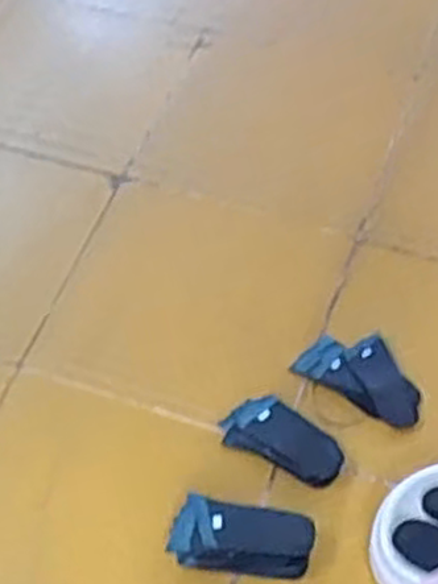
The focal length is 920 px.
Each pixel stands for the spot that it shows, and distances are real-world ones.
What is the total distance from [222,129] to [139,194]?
10.1 cm

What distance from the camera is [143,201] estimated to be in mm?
752

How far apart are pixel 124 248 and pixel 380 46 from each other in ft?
1.043

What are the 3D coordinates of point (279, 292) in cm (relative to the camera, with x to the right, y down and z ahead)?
(4.5, 0.1, 70.8)

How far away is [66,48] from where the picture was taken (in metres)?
0.848

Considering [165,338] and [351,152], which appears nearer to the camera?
[165,338]

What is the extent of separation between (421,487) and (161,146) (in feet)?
1.226

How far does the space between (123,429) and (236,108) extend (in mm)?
327

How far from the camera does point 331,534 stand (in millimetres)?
582

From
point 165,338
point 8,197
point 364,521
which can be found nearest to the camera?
point 364,521

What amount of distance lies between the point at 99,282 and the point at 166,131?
16.9cm

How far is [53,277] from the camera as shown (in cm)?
71.5

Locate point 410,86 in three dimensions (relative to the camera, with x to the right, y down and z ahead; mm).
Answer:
(168, -179, 852)

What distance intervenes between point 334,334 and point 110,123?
0.909 feet

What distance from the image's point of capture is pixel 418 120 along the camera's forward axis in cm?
79.8

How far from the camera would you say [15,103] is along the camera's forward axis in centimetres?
80.8

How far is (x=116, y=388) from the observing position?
2.130ft

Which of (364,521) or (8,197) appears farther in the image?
(8,197)

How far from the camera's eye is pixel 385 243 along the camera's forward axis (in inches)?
28.64

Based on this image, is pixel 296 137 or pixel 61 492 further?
pixel 296 137

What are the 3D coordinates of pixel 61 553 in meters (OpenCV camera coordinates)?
(-0.101, 0.167, 0.570)

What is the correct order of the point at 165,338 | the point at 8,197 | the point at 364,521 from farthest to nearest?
1. the point at 8,197
2. the point at 165,338
3. the point at 364,521

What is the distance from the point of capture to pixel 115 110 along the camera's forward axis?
0.807 m
